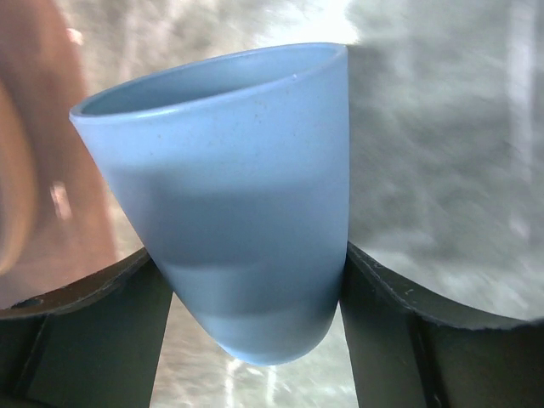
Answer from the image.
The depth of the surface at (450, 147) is thirteen centimetres.
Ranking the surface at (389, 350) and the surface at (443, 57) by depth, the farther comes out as the surface at (443, 57).
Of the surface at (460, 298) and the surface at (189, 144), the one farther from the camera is the surface at (460, 298).
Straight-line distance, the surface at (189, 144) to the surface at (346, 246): seven centimetres.
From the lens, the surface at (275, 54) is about twelve centimetres away.
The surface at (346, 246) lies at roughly twelve centimetres from the camera.
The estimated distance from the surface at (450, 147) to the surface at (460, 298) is seven centimetres.
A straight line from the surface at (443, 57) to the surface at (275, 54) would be six centimetres long.
